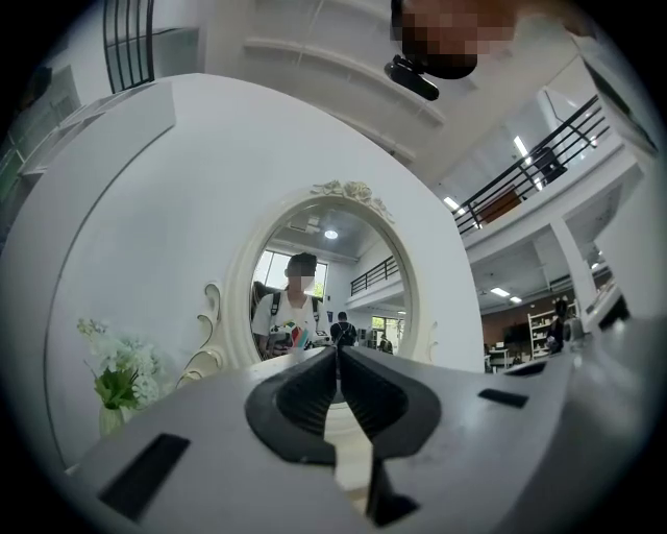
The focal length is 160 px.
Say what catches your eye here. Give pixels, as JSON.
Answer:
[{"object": "mirror", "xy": [322, 281]}]

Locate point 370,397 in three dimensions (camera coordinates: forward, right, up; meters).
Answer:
(0.070, 0.019, -0.071)

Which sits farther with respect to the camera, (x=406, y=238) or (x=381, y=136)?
(x=381, y=136)

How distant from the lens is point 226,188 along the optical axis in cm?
37.1

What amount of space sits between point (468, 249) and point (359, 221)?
10.188 ft

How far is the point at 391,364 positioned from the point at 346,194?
513mm

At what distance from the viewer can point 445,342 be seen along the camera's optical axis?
1.509ft

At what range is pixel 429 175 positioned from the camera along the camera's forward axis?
3.804 meters

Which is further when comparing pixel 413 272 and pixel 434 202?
pixel 434 202

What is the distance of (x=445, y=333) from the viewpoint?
1.567 ft

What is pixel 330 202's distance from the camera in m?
0.495

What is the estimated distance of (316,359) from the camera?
0.083 meters

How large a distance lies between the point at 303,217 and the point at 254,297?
278 millimetres

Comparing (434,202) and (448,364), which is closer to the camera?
(448,364)

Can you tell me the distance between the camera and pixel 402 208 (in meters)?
0.674

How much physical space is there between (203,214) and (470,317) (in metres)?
1.130

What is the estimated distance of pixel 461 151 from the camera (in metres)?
2.880

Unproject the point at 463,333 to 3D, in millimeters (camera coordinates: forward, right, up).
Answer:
(540, 556, -285)
